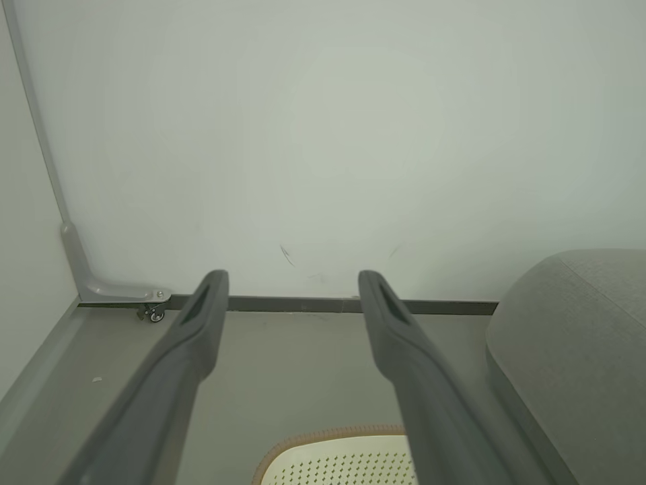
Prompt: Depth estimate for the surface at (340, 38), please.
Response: Approx. 24.4 in

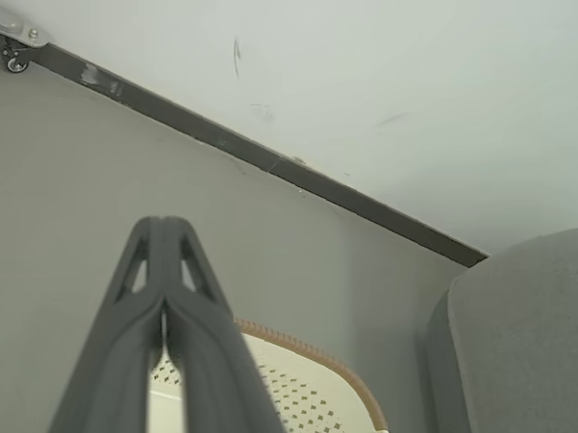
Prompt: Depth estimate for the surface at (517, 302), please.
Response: Approx. 26.8 in

